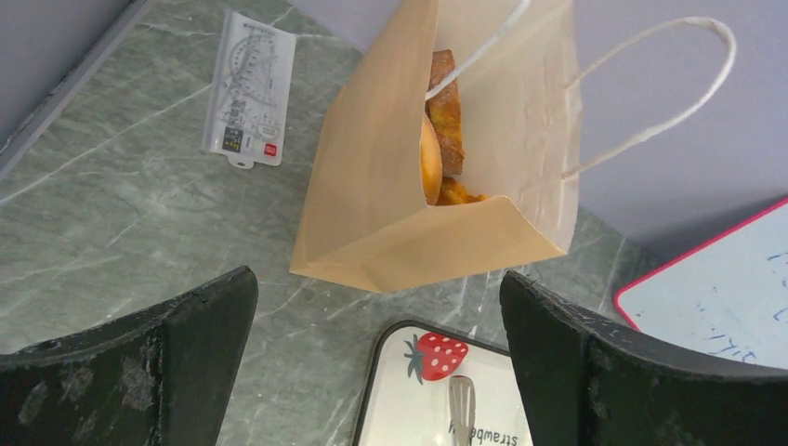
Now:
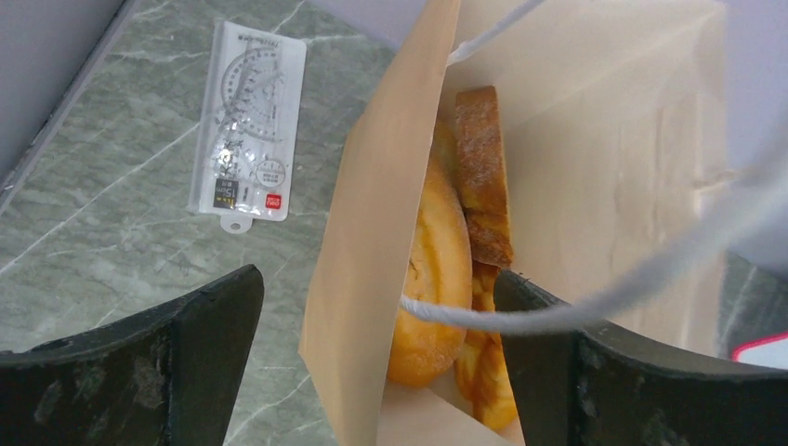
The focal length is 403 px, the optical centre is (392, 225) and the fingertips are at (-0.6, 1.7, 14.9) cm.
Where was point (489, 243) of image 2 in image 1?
[448, 147]
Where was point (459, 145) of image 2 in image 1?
[431, 79]
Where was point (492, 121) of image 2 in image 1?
[449, 65]
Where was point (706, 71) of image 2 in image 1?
[565, 35]
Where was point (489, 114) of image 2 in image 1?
[448, 60]
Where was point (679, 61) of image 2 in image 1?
[552, 30]
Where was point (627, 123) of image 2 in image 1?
[529, 68]
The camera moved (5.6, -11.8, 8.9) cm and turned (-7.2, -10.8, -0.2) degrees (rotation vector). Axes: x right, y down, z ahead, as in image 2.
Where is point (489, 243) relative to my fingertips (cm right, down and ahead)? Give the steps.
Match in image 1: (448, 147)
Lens distortion: small
With the camera's turn undone = (448, 147) rotated by (7.2, 10.8, 0.2) degrees = (532, 88)
Parallax in y = 88 − 243 = -155 px
Pixels from centre = 88 − 225 = -137 px
Depth = (focal length × move down − pixels from centre × move ahead) ÷ parallax = (403 × (-11.8) − (-137) × 8.9) ÷ (-155) = (-4755.4 − (-1219.3)) ÷ (-155) = -3536.1 ÷ (-155) = 22.8 cm
Right of the camera = (x − centre x) × depth ÷ focal length = (489 − 392) × 22.8 ÷ 403 = 5.5 cm
Down from the camera = (y − centre y) × depth ÷ focal length = (243 − 225) × 22.8 ÷ 403 = 1.0 cm
Offset = (right, down, depth) − fingertips = (5.5, 1.0, 22.8) − (-0.6, 1.7, 14.9) = (6.1, -0.7, 7.9) cm
Is that point where the fingertips would close? no
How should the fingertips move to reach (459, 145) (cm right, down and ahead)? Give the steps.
Match in image 1: (431, 79)
Lens distortion: small
With the camera's turn undone = (431, 79) rotated by (7.2, 10.8, 0.2) degrees = (515, 12)
Parallax in y = 12 − 145 = -133 px
Pixels from centre = 12 − 225 = -213 px
Depth = (focal length × move down − pixels from centre × move ahead) ÷ parallax = (403 × (-11.8) − (-213) × 8.9) ÷ (-133) = (-4755.4 − (-1895.7)) ÷ (-133) = -2859.7 ÷ (-133) = 21.5 cm
Right of the camera = (x − centre x) × depth ÷ focal length = (459 − 392) × 21.5 ÷ 403 = 3.6 cm
Down from the camera = (y − centre y) × depth ÷ focal length = (145 − 225) × 21.5 ÷ 403 = -4.3 cm
Offset = (right, down, depth) − fingertips = (3.6, -4.3, 21.5) − (-0.6, 1.7, 14.9) = (4.2, -6.0, 6.6) cm
Is that point where the fingertips would close? no
